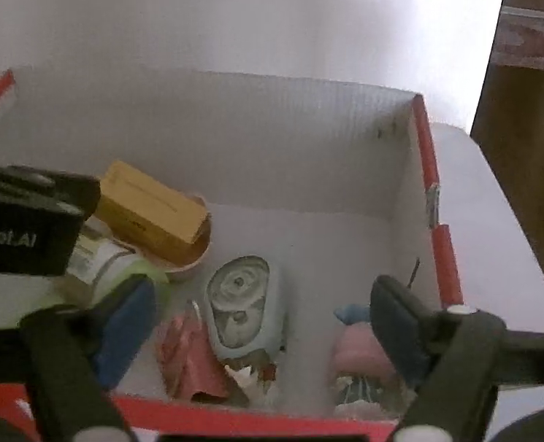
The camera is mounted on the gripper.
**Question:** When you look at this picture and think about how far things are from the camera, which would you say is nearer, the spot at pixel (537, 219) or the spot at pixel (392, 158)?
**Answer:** spot at pixel (392, 158)

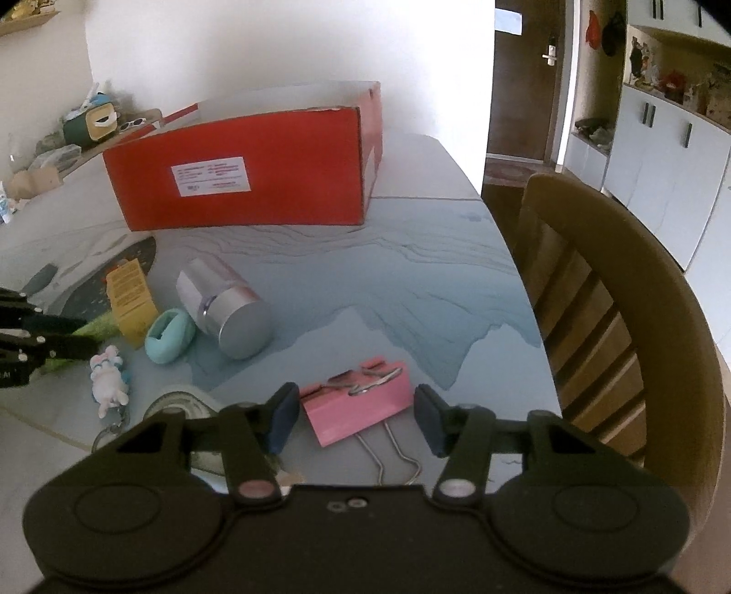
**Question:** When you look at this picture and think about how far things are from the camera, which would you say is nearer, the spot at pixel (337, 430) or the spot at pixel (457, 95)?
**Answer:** spot at pixel (337, 430)

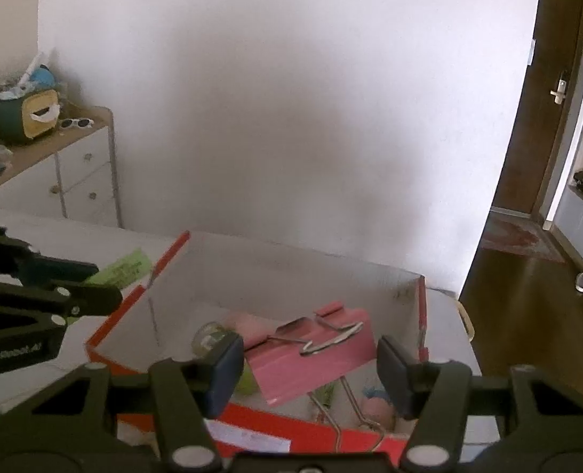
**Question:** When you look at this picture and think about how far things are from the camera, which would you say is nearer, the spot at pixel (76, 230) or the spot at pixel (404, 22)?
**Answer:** spot at pixel (76, 230)

